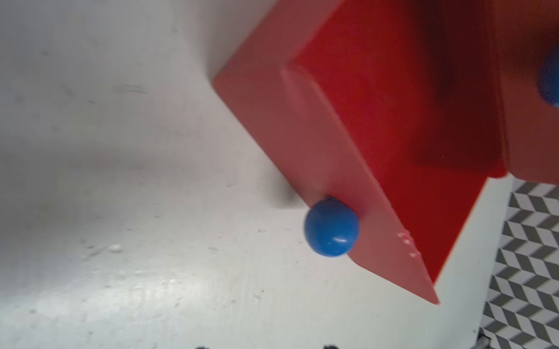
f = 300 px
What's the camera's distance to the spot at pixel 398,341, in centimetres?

about 36.6 centimetres

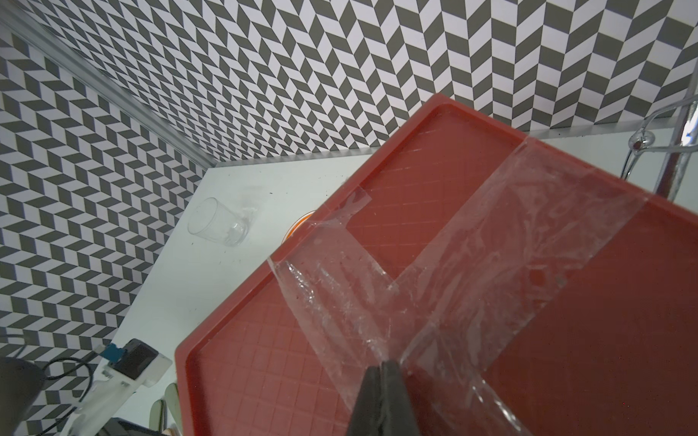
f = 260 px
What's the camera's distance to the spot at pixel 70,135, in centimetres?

about 58.5 centimetres

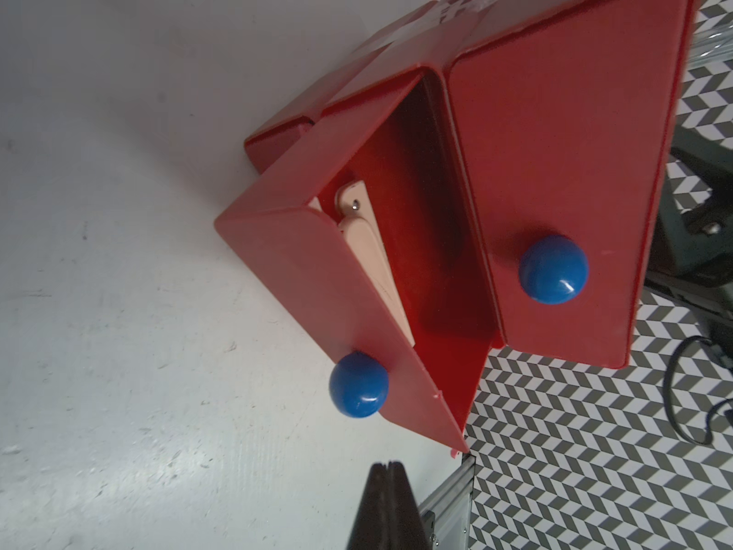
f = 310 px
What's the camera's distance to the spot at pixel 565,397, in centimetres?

about 56.5 centimetres

